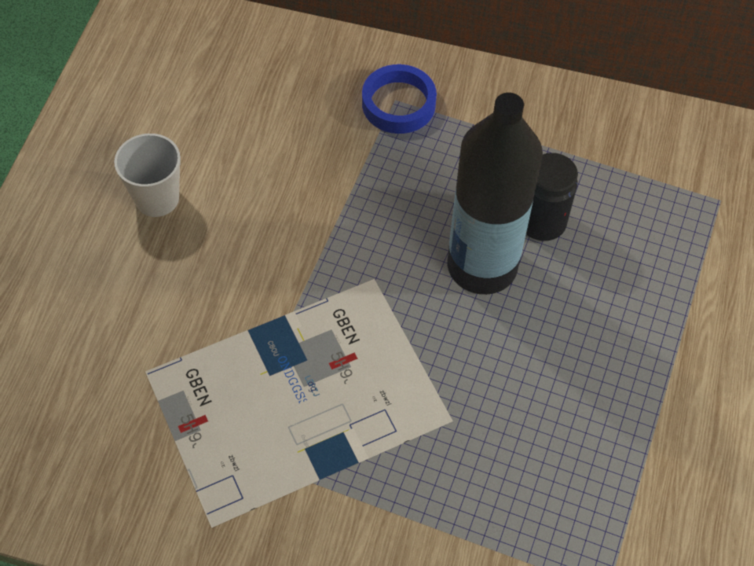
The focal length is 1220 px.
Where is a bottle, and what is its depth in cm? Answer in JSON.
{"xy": [493, 198], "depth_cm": 130.9}
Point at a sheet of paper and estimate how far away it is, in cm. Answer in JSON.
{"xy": [295, 401], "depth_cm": 140.9}
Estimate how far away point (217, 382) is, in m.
1.420
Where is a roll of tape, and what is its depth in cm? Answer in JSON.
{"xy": [404, 77], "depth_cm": 164.3}
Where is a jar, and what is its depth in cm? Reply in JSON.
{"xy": [552, 197], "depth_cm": 144.4}
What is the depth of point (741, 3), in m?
1.755
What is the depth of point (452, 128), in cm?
161.4
